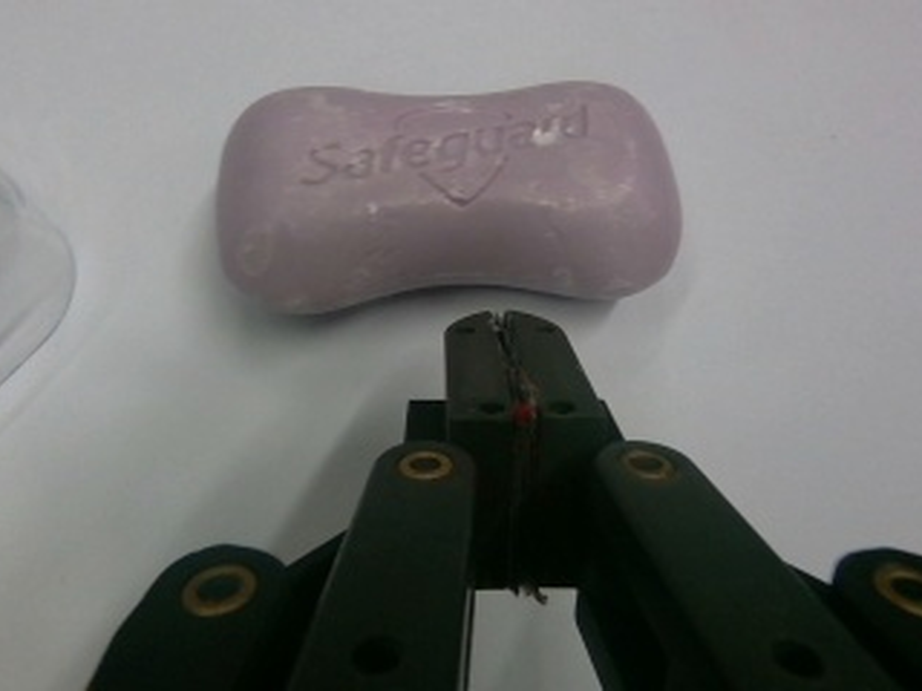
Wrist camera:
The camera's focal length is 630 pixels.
Longest side of the purple soap bar @ (393, 194) — how long? (in millimetres)
=> 88 millimeters
Any idea how wide the purple soap bar @ (393, 194) is? (in millimetres)
=> 37 millimeters
